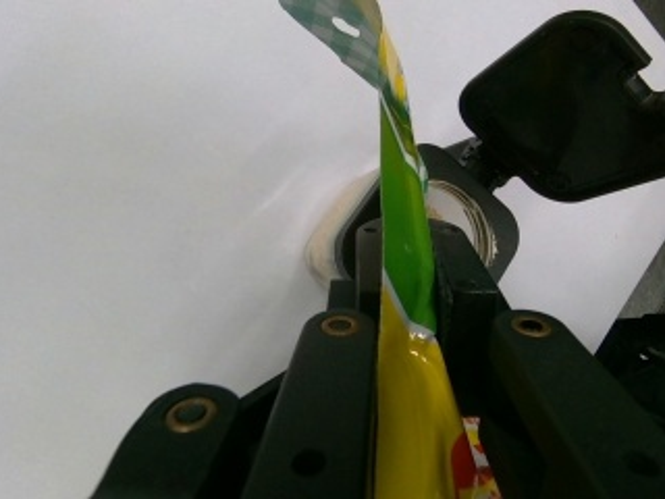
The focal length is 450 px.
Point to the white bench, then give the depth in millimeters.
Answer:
(109,188), 241 millimeters

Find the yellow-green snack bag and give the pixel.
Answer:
[404, 312]

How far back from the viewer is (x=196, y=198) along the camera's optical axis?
25.2cm

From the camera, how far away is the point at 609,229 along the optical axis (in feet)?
1.07

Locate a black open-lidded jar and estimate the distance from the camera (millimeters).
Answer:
[566,102], 158 millimeters

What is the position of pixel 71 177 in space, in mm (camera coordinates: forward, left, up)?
(236, 132, 36)

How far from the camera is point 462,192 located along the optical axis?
0.672ft

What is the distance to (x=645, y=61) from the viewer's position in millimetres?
132

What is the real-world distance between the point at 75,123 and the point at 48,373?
0.13 m

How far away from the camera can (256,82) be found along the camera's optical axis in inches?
10.31

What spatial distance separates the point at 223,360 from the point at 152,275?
0.06 m

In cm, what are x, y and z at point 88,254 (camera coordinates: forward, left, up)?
(23.8, 12.4, -0.3)

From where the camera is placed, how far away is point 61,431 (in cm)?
23.2

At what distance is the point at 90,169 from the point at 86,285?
60 millimetres

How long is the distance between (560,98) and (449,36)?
162mm

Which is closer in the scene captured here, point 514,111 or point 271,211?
point 514,111

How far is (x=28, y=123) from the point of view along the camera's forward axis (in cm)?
23.2

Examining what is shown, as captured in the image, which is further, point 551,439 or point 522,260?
point 522,260

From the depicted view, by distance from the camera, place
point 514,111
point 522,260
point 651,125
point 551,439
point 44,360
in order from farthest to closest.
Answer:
point 522,260 → point 44,360 → point 514,111 → point 651,125 → point 551,439

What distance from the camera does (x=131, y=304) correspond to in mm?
243
